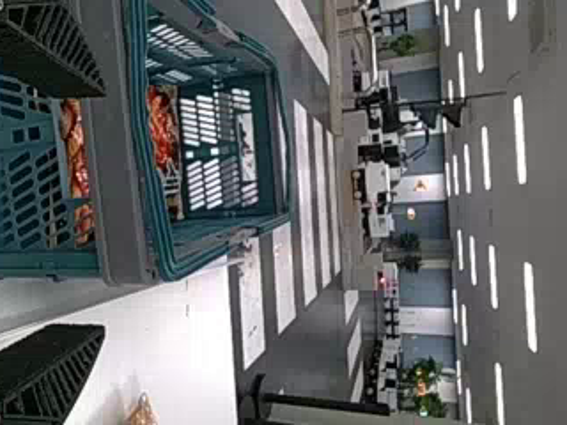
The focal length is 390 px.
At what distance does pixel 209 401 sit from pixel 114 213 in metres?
0.473

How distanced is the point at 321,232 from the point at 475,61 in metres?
5.729

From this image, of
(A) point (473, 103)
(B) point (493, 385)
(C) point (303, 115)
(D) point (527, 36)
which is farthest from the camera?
(A) point (473, 103)

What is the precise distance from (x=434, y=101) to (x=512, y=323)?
12.701 ft

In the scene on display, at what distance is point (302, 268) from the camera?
4.117m

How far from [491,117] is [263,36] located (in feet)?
18.655

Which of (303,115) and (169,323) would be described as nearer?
(169,323)

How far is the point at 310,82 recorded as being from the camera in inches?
196.54

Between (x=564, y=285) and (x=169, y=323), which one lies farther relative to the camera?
(x=564, y=285)

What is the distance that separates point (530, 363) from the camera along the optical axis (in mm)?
5838

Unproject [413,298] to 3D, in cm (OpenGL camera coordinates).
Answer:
(412.5, -275.2, -1264.3)

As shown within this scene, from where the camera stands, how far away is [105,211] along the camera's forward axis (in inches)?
8.39

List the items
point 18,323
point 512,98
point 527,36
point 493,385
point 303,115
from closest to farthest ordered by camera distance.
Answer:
point 18,323 < point 303,115 < point 527,36 < point 512,98 < point 493,385

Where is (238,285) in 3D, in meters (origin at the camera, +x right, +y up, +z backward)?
(-0.302, -0.486, -2.523)

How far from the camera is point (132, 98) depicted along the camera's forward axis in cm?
21.1

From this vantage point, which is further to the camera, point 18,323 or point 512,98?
point 512,98

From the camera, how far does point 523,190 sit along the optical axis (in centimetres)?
579.3

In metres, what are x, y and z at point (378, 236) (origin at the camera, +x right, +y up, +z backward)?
(2.198, -0.562, -9.232)

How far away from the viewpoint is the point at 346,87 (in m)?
7.478

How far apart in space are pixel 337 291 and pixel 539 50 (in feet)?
13.395

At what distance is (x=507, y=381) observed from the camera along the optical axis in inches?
276.41

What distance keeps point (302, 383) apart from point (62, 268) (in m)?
4.036

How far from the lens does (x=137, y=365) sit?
43.2 centimetres
